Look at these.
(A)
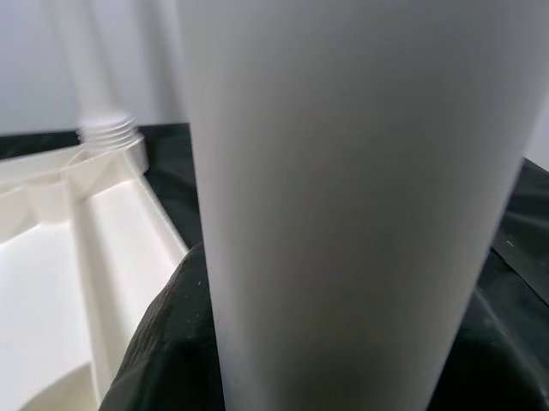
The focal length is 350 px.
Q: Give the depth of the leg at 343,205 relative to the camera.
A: Around 0.047 m.
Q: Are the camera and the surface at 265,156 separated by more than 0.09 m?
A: No.
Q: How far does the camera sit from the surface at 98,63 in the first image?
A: Around 0.332 m.
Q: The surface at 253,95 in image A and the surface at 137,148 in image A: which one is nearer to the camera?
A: The surface at 253,95 in image A.
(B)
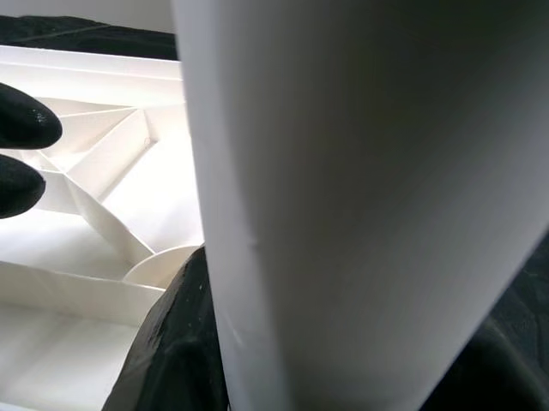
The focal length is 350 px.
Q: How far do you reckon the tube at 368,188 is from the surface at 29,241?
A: Around 0.216 m.
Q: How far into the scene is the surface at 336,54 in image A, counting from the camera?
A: Around 0.040 m.
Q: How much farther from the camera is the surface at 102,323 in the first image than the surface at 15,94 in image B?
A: 0.064 m.
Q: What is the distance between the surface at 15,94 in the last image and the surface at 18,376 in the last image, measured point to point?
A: Around 0.114 m.
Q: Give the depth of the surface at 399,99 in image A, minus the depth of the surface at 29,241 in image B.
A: -0.156 m.
